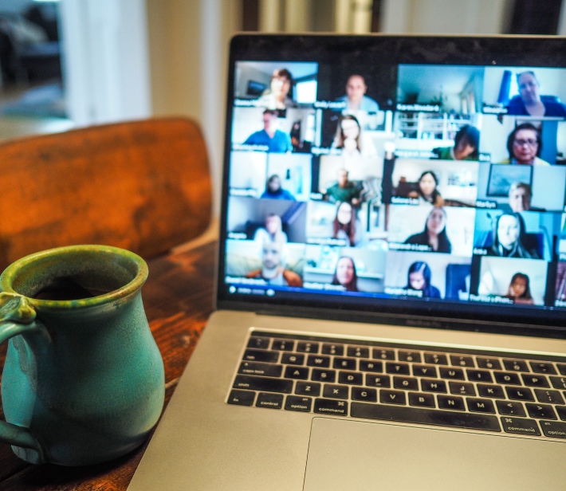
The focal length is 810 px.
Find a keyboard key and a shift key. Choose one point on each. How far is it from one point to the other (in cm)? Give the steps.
Keyboard key: pixel (424, 417), depth ≈ 51.2 cm
Shift key: pixel (263, 384), depth ≈ 54.1 cm
Difference across the image ≈ 10.4 cm
Depth difference = 54.1 − 51.2 = 2.9 cm
Straight-line distance = √(difference across the image² + depth difference²) = √(10.4² + 2.9²) = 10.8 cm
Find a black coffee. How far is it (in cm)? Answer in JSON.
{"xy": [67, 291], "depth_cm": 50.6}
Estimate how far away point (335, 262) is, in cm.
62.2
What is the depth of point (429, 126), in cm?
60.2
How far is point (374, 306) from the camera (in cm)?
61.8
